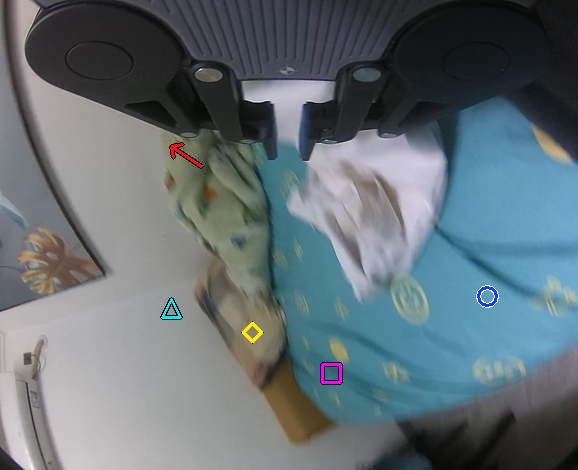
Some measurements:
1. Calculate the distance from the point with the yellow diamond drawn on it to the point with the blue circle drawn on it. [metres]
approx. 1.020 m
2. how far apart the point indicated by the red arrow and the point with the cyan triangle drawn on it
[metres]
approx. 1.067 m
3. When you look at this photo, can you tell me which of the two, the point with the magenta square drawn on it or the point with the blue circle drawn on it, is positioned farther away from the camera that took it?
the point with the magenta square drawn on it
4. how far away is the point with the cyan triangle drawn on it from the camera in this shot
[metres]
approx. 1.439 m
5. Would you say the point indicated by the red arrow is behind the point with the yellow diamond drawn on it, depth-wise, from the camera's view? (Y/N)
N
